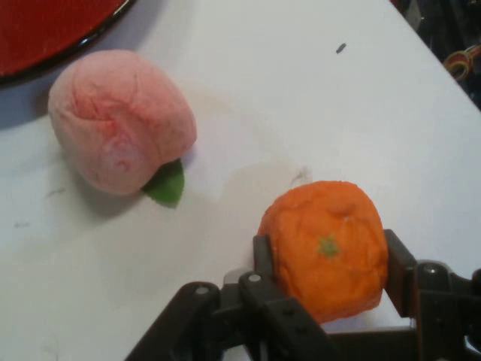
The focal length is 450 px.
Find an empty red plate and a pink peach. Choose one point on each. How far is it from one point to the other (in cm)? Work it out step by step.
Empty red plate: pixel (45, 29), depth ~ 29.5 cm
Pink peach: pixel (117, 119), depth ~ 20.9 cm
Offset across the image ~ 9.8 cm
Depth offset = 29.5 - 20.9 = 8.6 cm
Distance = sqrt(offset across the image**2 + depth offset**2) = sqrt(9.8**2 + 8.6**2) = 13.0 cm
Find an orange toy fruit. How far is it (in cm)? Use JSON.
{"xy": [326, 247], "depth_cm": 16.1}
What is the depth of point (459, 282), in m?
0.136
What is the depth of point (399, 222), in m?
0.248
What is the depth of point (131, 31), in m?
0.296
